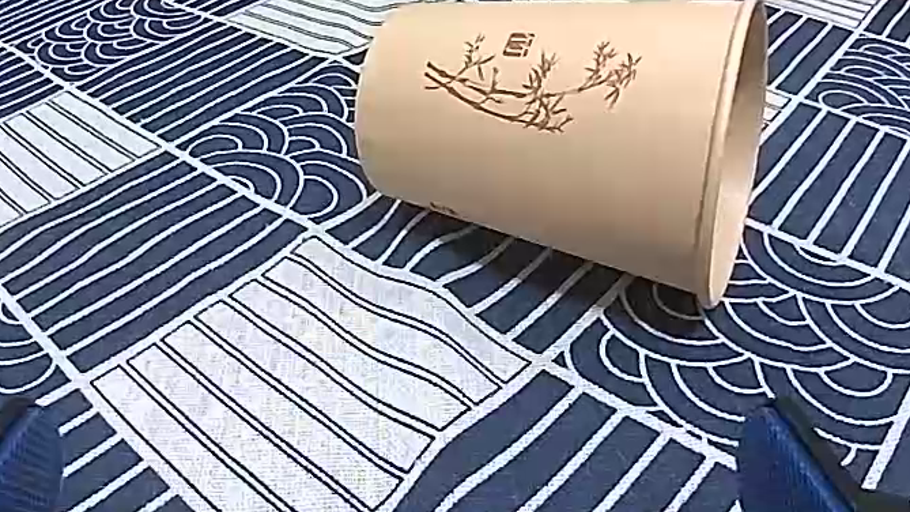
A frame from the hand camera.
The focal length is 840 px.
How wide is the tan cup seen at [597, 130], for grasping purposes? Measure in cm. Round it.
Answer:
Roughly 5 centimetres
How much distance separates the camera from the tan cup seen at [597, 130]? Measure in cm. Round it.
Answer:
Roughly 16 centimetres
